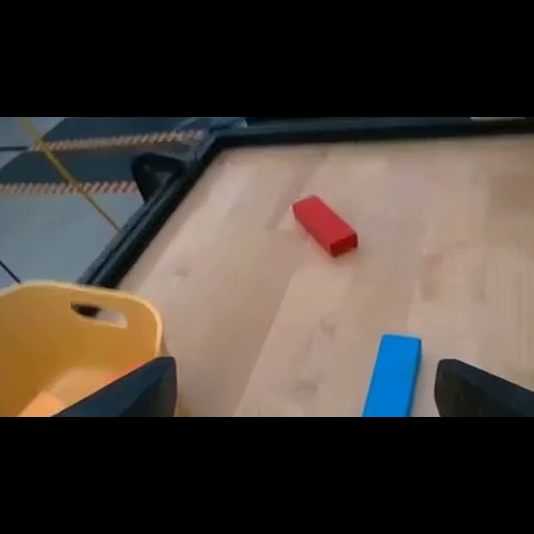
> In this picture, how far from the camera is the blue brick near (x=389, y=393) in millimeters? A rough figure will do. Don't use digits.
Two hundred fifty-five millimetres.
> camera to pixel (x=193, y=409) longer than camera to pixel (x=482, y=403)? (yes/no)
Yes.
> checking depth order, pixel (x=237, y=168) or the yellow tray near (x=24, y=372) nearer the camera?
The yellow tray near (x=24, y=372).
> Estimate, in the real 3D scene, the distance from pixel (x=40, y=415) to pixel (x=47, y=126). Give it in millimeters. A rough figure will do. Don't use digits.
Three thousand six hundred seventy-eight millimetres.
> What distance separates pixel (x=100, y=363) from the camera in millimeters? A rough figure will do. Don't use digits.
Three hundred twenty-one millimetres.
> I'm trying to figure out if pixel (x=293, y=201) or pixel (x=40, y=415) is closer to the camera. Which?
Pixel (x=40, y=415).
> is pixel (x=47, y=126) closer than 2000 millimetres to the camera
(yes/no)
No.
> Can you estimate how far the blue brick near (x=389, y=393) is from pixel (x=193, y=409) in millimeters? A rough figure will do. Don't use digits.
One hundred twenty-six millimetres.
